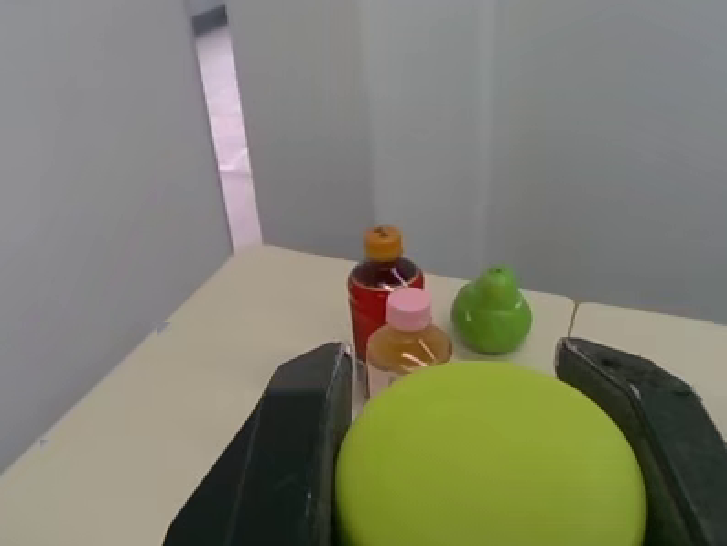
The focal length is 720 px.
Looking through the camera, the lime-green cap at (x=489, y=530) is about 65 millimeters away.
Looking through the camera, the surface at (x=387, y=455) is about 72 millimeters away.
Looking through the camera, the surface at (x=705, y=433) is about 69 millimeters away.
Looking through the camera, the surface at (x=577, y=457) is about 70 millimeters away.
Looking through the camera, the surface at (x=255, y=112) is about 964 millimeters away.
